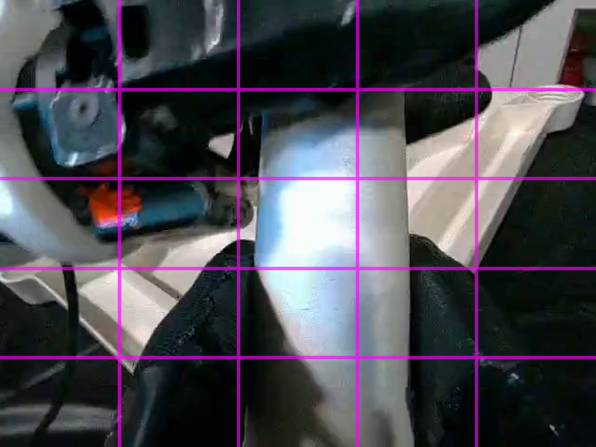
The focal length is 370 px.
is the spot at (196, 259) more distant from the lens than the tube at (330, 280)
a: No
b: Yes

b

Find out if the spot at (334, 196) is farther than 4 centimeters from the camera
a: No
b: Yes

b

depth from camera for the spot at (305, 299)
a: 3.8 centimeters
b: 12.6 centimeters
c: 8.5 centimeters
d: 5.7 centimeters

c

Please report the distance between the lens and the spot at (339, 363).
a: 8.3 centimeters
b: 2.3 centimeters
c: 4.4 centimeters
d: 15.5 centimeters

a

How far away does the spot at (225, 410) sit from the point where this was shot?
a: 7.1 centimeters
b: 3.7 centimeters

a

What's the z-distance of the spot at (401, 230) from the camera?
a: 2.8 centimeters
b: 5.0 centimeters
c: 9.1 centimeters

c

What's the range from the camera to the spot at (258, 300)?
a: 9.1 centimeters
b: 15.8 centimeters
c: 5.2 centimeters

a

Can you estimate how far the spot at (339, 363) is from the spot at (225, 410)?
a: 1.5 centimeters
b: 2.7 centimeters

b

